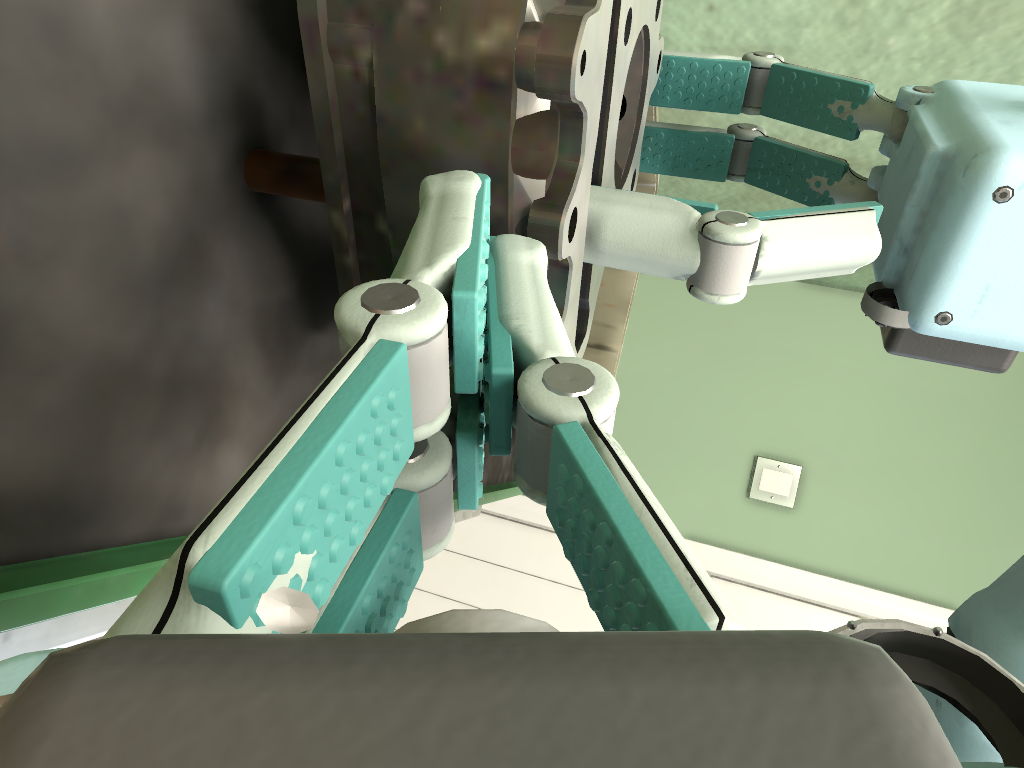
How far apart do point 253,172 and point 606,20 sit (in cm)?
9.5

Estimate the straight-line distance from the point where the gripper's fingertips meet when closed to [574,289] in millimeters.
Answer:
50

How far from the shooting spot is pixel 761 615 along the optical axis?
1.302m

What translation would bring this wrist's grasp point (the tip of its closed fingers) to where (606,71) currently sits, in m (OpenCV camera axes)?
(0.028, -0.062, 0.032)

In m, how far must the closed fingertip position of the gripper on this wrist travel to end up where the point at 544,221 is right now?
0.029

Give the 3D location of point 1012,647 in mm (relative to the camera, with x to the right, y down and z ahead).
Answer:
(150, 79, 202)

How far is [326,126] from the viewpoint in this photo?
148 millimetres

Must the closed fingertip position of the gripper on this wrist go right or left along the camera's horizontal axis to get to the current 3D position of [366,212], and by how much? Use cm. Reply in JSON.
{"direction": "left", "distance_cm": 3.0}

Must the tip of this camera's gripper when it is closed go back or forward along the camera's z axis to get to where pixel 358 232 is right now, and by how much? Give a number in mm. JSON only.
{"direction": "forward", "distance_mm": 34}

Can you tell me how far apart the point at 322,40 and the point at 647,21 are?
4.01 inches

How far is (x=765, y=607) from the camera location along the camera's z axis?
4.270 feet

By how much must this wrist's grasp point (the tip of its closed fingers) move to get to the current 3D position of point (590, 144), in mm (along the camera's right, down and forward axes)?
(23, -41, 23)

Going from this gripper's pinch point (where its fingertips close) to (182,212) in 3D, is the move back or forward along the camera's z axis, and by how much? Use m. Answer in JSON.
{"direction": "forward", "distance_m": 0.026}

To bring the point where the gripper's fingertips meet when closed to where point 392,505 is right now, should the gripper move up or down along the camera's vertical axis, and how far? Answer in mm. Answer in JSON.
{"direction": "down", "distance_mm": 32}

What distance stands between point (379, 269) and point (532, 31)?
6.8 centimetres

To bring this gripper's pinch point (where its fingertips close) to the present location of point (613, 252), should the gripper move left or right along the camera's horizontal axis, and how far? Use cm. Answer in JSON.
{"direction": "right", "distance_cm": 3.1}

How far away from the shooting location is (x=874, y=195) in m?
0.228

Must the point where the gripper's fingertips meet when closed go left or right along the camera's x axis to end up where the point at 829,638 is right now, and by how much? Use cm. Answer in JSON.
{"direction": "right", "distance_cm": 1.7}

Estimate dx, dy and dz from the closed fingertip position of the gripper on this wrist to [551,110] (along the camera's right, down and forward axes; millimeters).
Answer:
(14, -44, 12)

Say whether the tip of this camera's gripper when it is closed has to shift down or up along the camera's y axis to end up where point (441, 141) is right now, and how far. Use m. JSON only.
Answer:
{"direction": "up", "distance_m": 0.037}
